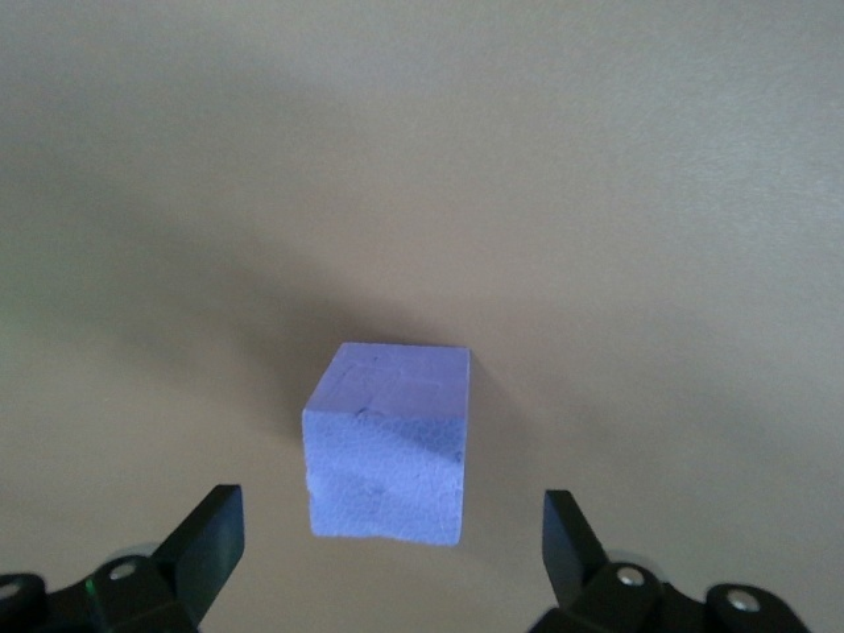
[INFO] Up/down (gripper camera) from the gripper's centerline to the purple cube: up
